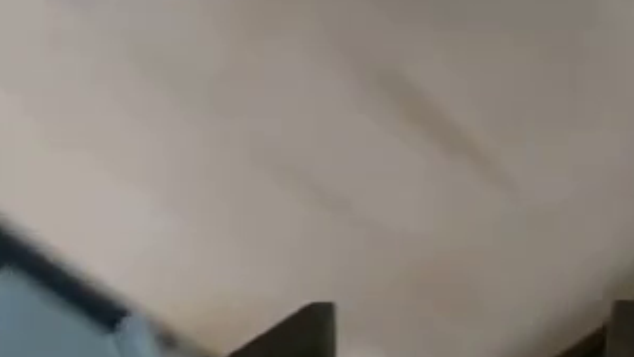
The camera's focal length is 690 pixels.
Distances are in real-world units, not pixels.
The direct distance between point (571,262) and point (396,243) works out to 5.2 cm.
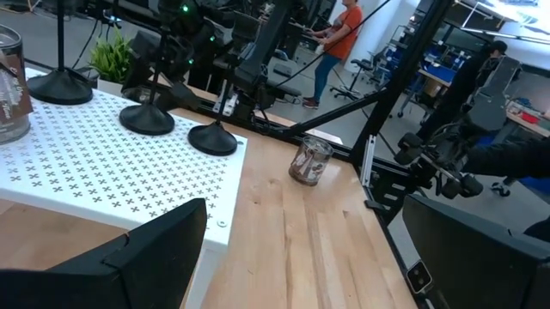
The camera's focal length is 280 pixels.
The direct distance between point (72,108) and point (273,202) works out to 35.6 cm.
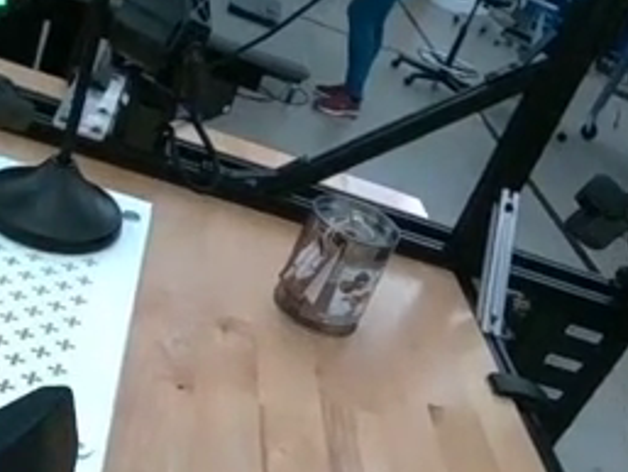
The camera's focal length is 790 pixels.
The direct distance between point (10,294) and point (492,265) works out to 56.8 cm.
